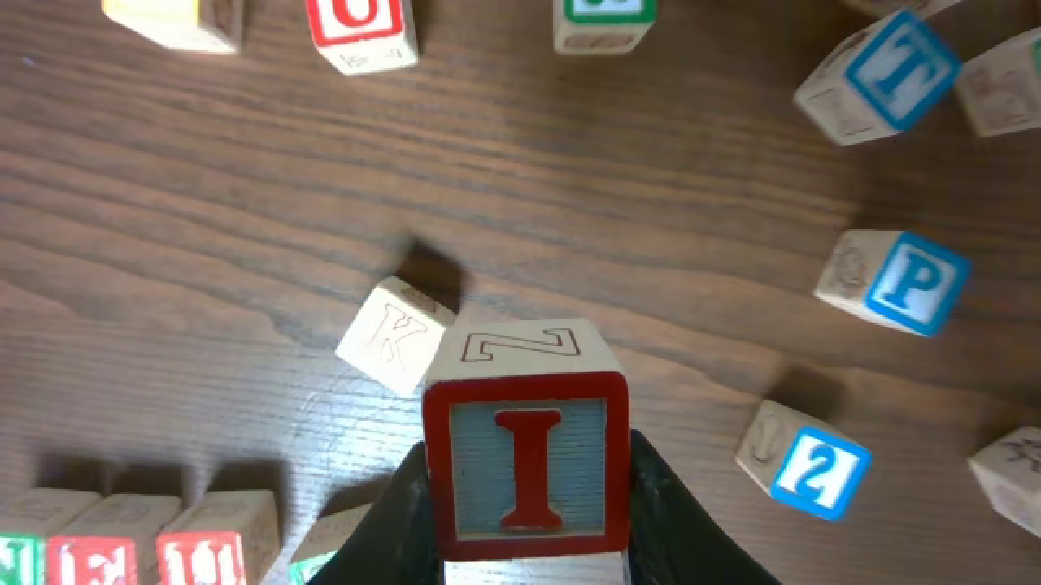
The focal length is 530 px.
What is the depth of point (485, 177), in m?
0.205
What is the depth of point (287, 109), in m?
0.200
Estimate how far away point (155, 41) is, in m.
0.180
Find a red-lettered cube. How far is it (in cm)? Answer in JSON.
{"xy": [363, 30], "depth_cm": 16.6}
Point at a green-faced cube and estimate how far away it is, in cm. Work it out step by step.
Location: (602, 26)
Endpoints: (555, 27), (649, 27)
Size in the image = 649 − 555 = 94 px
Actual size ≈ 3.1 cm
Distance = focal length × actual size ÷ size in the image = 530 × 3.1 ÷ 94 = 17.5 cm
